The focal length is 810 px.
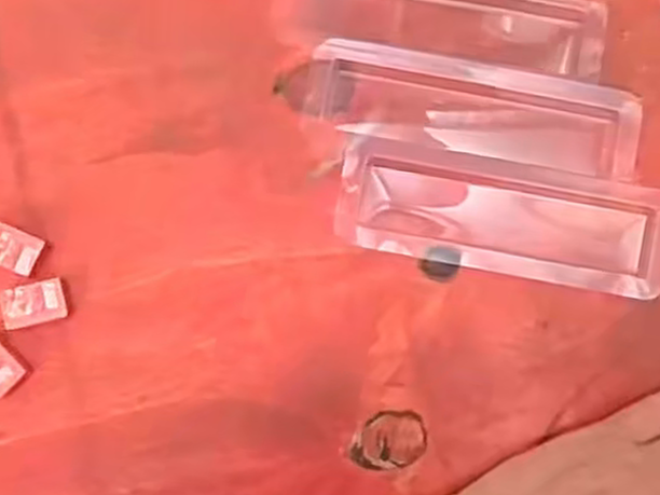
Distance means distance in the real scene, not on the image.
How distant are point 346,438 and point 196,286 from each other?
0.09 meters

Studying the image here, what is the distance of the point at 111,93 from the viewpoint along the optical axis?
1.166 feet

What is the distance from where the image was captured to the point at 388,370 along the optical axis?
339 mm

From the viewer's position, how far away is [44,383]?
1.121ft

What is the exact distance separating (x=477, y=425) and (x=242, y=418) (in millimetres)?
99

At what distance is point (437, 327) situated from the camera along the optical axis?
34.1 centimetres

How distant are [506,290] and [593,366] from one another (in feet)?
0.16

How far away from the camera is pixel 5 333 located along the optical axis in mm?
338

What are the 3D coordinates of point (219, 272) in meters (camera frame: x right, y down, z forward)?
(-0.046, 0.011, 0.345)

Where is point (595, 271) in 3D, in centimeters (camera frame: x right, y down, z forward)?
(11.2, 1.0, 33.8)

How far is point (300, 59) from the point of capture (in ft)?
1.15

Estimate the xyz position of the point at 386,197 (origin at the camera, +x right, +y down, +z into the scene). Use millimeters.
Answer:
(24, -21, 342)

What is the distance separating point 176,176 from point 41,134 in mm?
60

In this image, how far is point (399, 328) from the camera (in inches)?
13.41

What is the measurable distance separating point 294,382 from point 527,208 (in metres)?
0.12

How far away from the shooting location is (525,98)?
34.5 centimetres

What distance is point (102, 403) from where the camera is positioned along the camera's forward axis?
0.34 meters

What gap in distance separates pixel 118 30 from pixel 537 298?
0.703ft
